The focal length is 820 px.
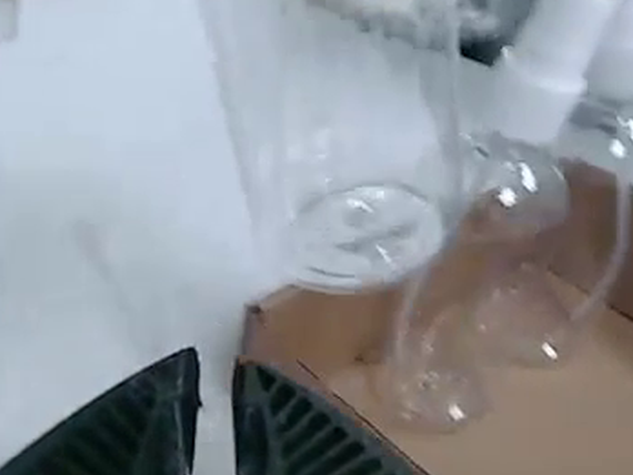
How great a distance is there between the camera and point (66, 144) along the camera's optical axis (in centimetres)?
39.7

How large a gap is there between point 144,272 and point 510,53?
0.170 meters

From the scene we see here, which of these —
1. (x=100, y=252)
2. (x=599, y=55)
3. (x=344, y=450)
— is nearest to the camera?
(x=344, y=450)

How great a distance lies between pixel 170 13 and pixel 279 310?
36.2 cm

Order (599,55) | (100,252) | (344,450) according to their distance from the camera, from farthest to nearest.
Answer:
1. (100,252)
2. (599,55)
3. (344,450)

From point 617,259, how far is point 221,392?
14.2 cm

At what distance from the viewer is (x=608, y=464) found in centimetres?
26.9

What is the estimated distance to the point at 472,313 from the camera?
301 millimetres

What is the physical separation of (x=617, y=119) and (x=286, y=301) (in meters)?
0.111

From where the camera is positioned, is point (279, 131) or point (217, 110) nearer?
point (279, 131)

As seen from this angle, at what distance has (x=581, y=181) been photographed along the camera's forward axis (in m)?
0.273

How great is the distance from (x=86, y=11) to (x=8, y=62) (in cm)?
9.3

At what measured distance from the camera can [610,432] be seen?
0.923 ft

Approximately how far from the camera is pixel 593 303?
30.8cm

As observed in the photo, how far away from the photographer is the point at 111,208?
356 mm

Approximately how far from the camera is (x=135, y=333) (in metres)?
0.292

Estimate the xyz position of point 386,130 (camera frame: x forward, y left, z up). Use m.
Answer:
(0.125, -0.010, 0.016)

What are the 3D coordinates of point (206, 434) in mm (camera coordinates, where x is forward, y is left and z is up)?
(258, 35, -63)

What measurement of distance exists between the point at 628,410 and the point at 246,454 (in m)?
0.208

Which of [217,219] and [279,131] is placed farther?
[217,219]

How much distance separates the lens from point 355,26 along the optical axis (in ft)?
0.375

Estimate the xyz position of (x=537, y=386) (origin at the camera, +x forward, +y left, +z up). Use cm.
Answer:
(29.5, -7.8, -5.3)

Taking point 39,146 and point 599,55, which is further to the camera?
point 39,146
